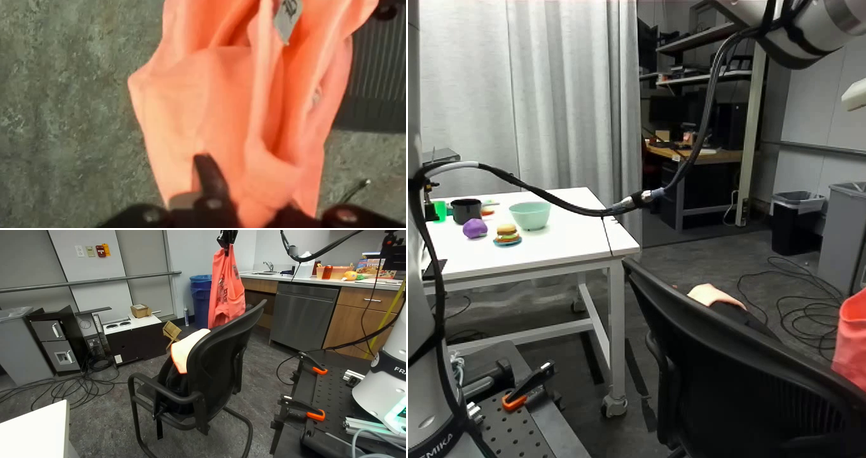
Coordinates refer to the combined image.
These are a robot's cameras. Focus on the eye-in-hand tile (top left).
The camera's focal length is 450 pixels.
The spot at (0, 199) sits 193 cm from the camera.
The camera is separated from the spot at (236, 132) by 15 cm.
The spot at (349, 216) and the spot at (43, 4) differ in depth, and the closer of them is the spot at (349, 216).
